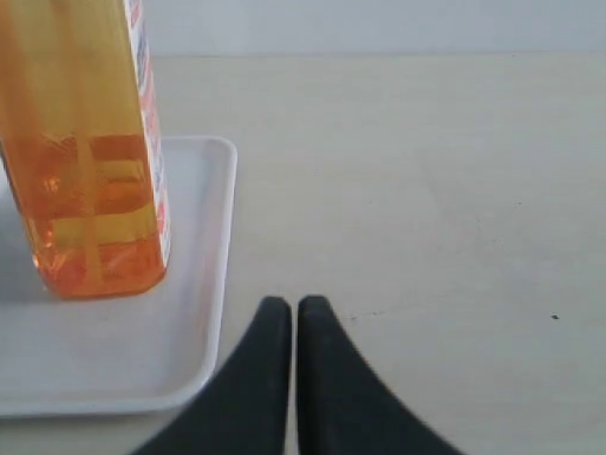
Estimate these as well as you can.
Determine whether the bottle at (x=69, y=124) or the tray at (x=69, y=359) is closer to the camera.
the bottle
how far away is point (x=436, y=122) from the camera in this shot
0.540 m
Depth difference? point (x=112, y=38) vs. point (x=390, y=415).
0.184 m
What is the depth value of point (x=212, y=353)?
0.331 m
What is the direct line distance between point (x=493, y=356) and the bottle at (x=69, y=124)?
0.256 m
I'd like to know the distance between the tray at (x=69, y=359) and point (x=436, y=122).
0.371 m
Let me know the depth of point (x=473, y=413).
0.305 m
What's the range from the camera to point (x=41, y=112)?
0.276 m
